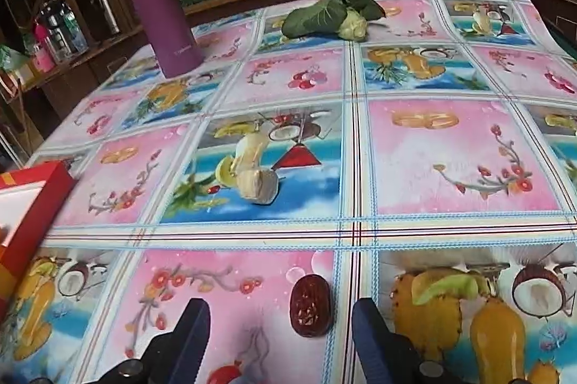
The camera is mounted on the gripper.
the lone red date width (real) (cm) = 2.0
depth reading for the tabletop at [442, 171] (cm) = 18.9
the lone red date actual length (cm) = 2.9
